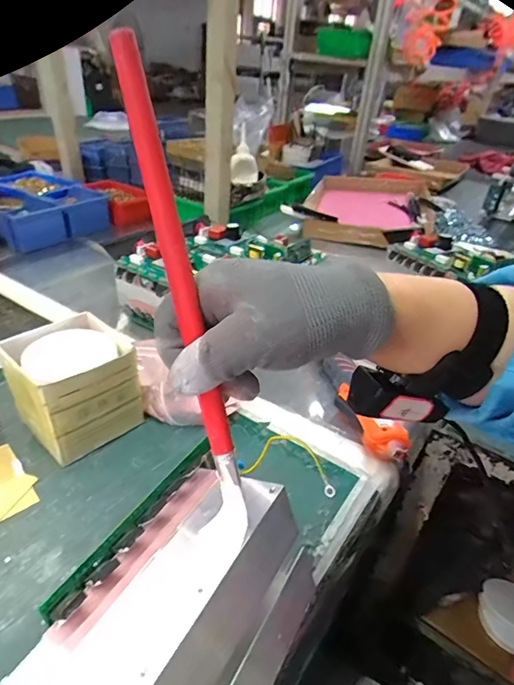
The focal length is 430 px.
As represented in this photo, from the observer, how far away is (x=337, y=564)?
39.4cm

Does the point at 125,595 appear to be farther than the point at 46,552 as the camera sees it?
No

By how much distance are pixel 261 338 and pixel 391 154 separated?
5.768 ft

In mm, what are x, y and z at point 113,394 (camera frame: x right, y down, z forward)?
(-152, 55, 461)

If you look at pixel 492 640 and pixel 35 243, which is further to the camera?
pixel 35 243

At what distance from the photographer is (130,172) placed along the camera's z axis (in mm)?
1154

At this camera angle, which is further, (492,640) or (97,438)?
(492,640)

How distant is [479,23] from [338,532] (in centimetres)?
244.8

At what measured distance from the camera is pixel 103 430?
18.66 inches

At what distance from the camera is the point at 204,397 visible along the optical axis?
0.25 meters

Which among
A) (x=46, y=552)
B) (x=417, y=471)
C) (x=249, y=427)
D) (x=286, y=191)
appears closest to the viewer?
(x=46, y=552)

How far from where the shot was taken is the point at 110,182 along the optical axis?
1133 millimetres

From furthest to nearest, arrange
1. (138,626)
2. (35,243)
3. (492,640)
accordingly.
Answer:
1. (35,243)
2. (492,640)
3. (138,626)

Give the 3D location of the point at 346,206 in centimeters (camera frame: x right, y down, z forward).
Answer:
(28.2, -43.1, 137.6)

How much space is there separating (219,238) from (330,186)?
0.76 m

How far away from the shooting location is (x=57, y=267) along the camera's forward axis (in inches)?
35.62

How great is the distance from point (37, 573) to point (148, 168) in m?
0.35

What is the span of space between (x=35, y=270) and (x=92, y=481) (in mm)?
602

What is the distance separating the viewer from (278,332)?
212mm

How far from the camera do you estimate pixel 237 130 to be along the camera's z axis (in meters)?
1.03

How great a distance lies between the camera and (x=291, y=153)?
1.42 metres

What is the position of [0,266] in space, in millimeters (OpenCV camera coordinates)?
(-523, -154, 886)

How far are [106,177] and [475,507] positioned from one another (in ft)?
3.86
